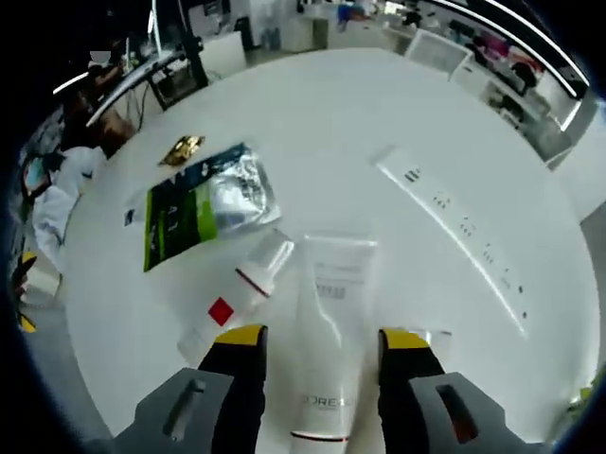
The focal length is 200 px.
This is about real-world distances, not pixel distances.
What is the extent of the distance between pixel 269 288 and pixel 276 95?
312 millimetres

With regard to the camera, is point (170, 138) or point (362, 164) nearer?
point (362, 164)

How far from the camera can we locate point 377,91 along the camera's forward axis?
28.3cm

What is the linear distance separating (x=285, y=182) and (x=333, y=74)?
32.0 centimetres

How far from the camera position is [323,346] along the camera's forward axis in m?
0.132

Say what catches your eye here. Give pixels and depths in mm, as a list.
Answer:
- long white strip [453,232]: 169 mm
- table [342,124]: 232 mm
- small gold sachet [182,149]: 223 mm
- red square label [221,311]: 116 mm
- white tube [327,332]: 137 mm

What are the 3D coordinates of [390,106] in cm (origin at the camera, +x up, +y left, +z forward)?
(21.4, -12.3, 26.0)

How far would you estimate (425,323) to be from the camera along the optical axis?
13.6 centimetres

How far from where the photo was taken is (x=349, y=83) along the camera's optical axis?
0.293m

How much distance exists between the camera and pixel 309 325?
0.138m

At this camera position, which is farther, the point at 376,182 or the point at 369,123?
the point at 369,123

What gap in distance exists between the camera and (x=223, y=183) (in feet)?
0.621

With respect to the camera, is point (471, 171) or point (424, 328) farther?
point (471, 171)

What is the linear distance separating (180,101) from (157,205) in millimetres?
337

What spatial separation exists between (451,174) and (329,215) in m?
0.170

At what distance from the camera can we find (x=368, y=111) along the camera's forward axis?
0.816 feet

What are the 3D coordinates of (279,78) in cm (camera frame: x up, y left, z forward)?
(32.0, 7.1, 30.7)

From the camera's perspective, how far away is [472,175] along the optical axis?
20.3 centimetres
